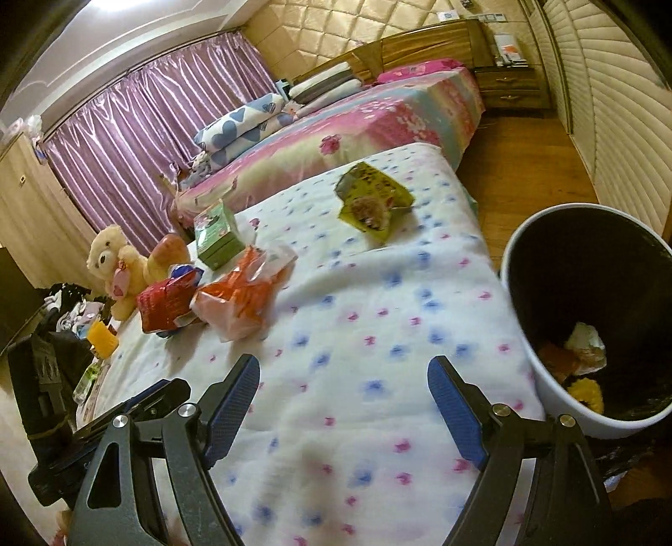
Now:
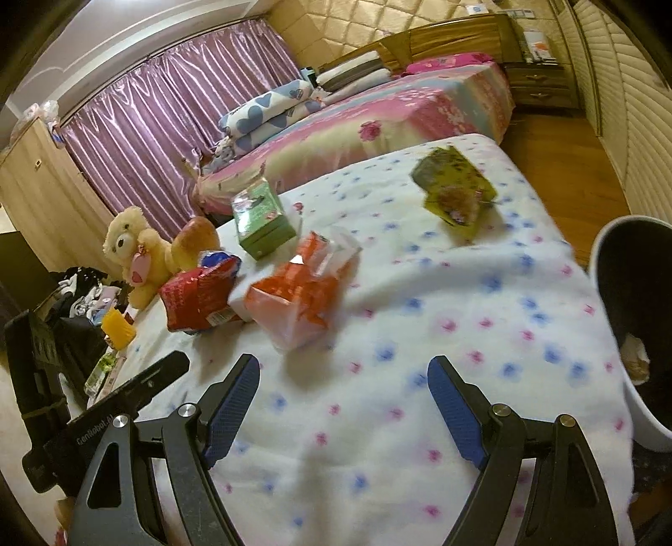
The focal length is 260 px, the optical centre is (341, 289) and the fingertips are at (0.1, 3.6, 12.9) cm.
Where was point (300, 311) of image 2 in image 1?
[237, 309]
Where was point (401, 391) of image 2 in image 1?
[308, 369]
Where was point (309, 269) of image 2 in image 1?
[246, 276]
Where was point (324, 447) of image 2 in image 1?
[250, 416]
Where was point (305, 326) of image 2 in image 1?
[244, 322]
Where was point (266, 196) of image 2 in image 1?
[220, 216]
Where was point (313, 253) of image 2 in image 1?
[250, 263]
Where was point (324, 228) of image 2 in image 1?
[268, 241]
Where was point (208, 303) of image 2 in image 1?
[174, 308]
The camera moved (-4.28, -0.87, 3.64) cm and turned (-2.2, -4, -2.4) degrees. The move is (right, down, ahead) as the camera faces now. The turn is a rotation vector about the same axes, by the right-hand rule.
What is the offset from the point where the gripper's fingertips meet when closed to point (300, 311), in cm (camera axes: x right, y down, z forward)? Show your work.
Match in image 1: (237, 309)
Lens distortion: too large to triangulate
Depth ≈ 16.1 cm
Right of the camera = (x − centre x) × depth / focal length = (300 − 341) × 16.1 / 260 = -2.5 cm
Down from the camera = (y − centre y) × depth / focal length = (311 − 289) × 16.1 / 260 = 1.4 cm
From the fingertips = (right, down, depth) − fingertips = (-2.5, 1.4, 16.1) − (0.1, 3.6, 12.9) = (-2.6, -2.2, 3.2) cm
If I closed now, would that point be between the fingertips? no
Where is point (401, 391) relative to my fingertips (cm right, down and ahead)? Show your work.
Match in image 1: (308, 369)
Lens distortion: too large to triangulate
Depth ≈ 12.5 cm
Right of the camera ≈ 3.1 cm
Down from the camera ≈ 5.3 cm
From the fingertips = (right, down, depth) − fingertips = (3.1, 5.3, 12.5) − (0.1, 3.6, 12.9) = (3.0, 1.7, -0.4) cm
If I closed now, would that point be between the fingertips? maybe
